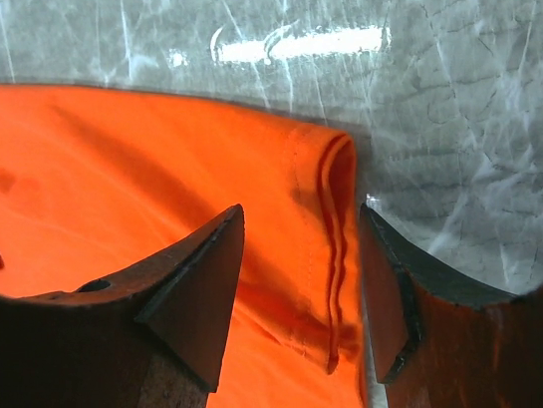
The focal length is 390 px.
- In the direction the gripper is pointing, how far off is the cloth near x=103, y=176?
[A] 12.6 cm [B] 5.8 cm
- [B] 5.8 cm
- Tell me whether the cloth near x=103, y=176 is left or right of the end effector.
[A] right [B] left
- [B] left
